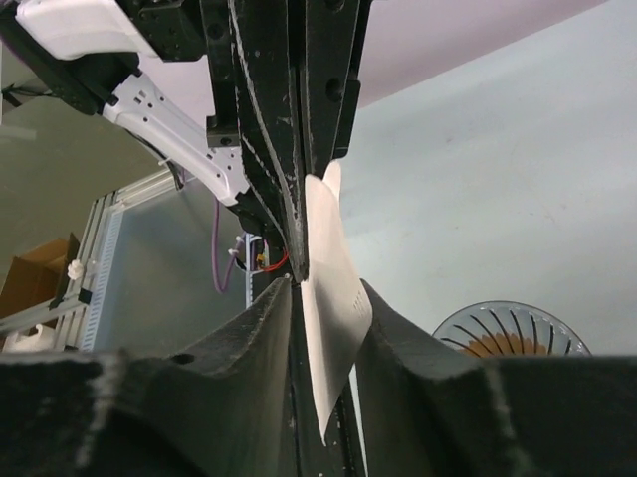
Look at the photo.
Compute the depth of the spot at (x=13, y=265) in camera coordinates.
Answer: 119.6cm
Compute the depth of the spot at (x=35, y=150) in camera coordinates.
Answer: 179.4cm
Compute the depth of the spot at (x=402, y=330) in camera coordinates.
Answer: 9.2cm
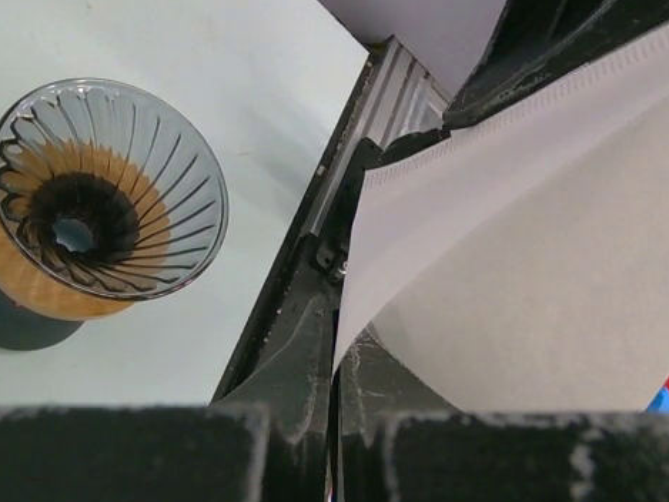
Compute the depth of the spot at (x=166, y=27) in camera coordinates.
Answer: 55.9cm
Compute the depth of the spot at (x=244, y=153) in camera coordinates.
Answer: 57.7cm
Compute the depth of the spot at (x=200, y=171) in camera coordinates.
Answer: 30.0cm
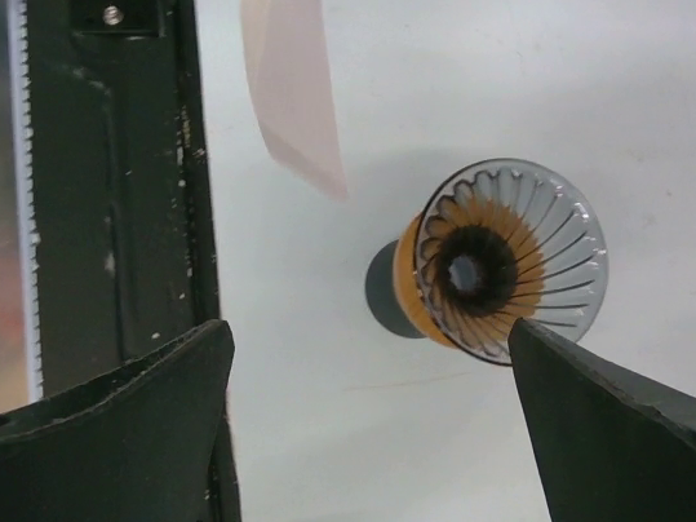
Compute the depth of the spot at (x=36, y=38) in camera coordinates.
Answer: 43.7cm
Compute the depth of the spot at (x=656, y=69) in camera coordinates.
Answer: 52.0cm
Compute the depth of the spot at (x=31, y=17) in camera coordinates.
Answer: 43.8cm
